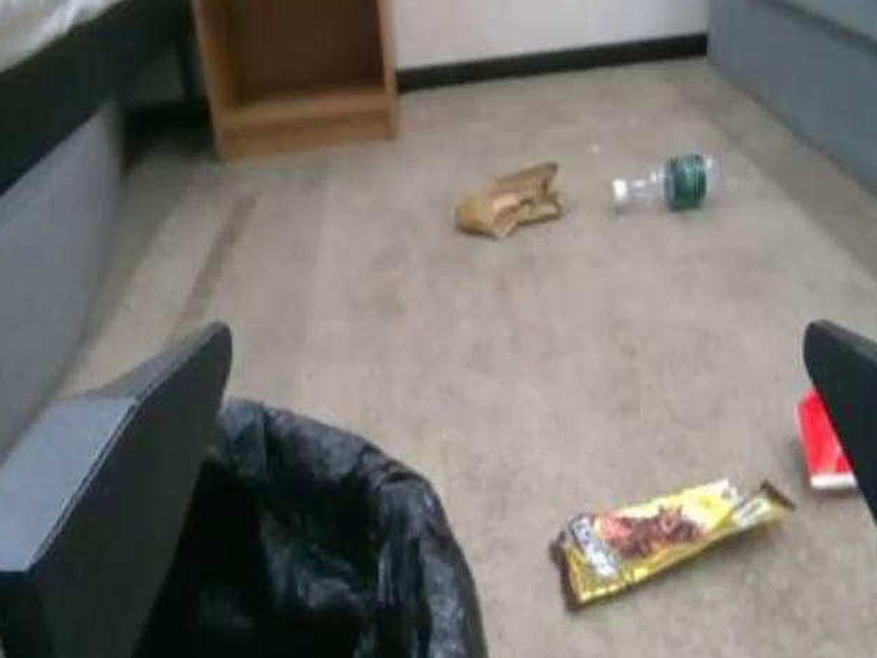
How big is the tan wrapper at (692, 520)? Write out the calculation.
Physical size ≈ 20.3 cm
Edge pixels: (560, 568), (776, 490)
Size in the image = sqrt((776 - 560)^2 + (568 - 490)^2) = 230 px
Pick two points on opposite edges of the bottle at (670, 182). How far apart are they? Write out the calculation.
Physical size ≈ 16.1 cm
Edge pixels: (613, 182), (714, 182)
Size in the image = 714 - 613 = 101 px
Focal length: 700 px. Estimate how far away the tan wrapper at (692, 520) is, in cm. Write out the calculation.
Depth = focal length * physical size / size in the image = 700 * 20.3 / 230 = 61.8 cm
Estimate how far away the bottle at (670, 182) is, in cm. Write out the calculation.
Depth = focal length * physical size / size in the image = 700 * 16.1 / 101 = 111.6 cm
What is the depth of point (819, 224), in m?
1.070
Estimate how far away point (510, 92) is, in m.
1.753
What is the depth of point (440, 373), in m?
0.856
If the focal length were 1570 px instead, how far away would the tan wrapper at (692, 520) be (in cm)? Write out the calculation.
Depth = focal length * physical size / size in the image = 1570 * 20.3 / 230 = 138.6 cm
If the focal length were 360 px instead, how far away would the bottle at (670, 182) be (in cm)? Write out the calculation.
Depth = focal length * physical size / size in the image = 360 * 16.1 / 101 = 57.4 cm
